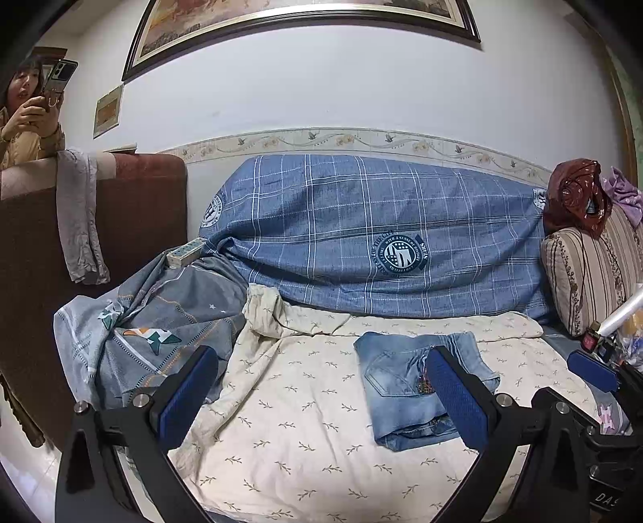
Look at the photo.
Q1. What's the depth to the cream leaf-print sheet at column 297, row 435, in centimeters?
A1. 31 cm

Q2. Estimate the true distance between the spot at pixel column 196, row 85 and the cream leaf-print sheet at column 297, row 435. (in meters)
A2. 1.37 m

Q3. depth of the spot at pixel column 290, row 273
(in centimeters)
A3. 64 cm

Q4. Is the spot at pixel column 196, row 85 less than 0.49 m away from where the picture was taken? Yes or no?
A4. No

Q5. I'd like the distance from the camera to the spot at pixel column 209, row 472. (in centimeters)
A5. 23 cm

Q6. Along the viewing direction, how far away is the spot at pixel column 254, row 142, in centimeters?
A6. 89 cm

